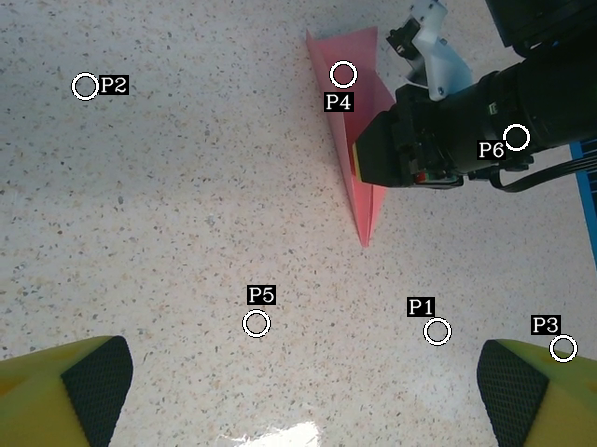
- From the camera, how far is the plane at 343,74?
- Close to 36.1 centimetres.
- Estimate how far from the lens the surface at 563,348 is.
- Looks like 50.1 centimetres.
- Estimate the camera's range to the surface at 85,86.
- I'd estimate 25.0 centimetres.
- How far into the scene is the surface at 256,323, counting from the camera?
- Estimated at 28.1 centimetres.
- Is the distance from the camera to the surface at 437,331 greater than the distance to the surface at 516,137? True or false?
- true
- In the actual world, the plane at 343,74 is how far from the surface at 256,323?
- Looks like 25.2 centimetres.
